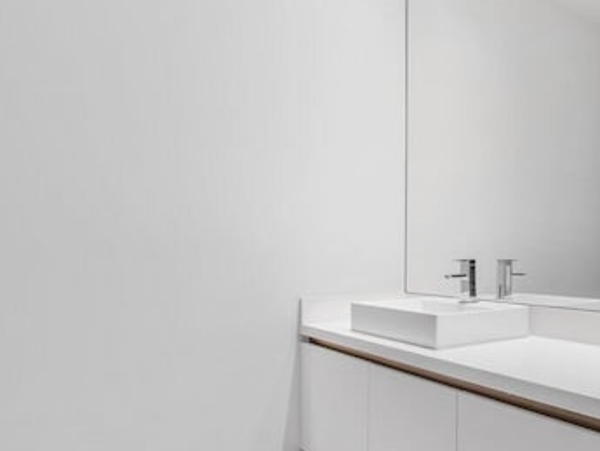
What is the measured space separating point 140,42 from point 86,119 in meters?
0.29

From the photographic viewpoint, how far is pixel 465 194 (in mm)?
1837

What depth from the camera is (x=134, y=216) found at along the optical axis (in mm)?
1594

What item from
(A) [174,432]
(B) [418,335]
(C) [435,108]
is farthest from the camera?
(C) [435,108]

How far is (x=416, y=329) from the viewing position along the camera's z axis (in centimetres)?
138

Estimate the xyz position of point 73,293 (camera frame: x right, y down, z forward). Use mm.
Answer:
(-628, 196, 1514)

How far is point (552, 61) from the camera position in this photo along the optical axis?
154cm

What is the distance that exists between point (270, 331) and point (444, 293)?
2.27 feet

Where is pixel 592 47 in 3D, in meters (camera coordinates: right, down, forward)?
(0.86, -0.52, 1.44)

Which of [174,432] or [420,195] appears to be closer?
[174,432]

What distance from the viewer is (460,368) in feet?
3.76

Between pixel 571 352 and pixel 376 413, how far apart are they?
0.57 m

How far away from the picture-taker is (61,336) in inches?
58.8

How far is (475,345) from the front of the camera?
1.40 metres

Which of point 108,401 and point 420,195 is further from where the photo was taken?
point 420,195

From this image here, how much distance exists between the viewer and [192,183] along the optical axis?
1.68 meters

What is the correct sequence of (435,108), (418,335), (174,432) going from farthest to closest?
1. (435,108)
2. (174,432)
3. (418,335)

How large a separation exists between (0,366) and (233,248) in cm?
71

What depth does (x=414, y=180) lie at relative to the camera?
80.4 inches

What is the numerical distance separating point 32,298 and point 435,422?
1124 millimetres

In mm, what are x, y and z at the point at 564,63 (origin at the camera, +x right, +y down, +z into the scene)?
(807, -490, 1504)

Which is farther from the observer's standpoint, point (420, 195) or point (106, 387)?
point (420, 195)

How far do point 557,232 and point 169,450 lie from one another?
1375 mm
